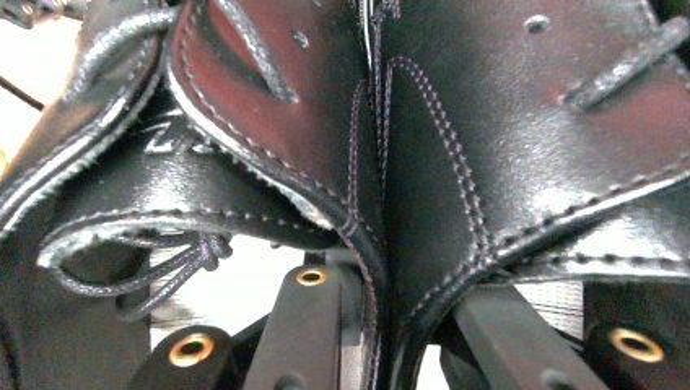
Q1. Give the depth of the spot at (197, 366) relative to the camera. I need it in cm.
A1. 5.5 centimetres.

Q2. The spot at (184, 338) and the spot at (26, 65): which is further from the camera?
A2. The spot at (26, 65).

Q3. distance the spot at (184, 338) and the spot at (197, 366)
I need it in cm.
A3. 0.7 centimetres.

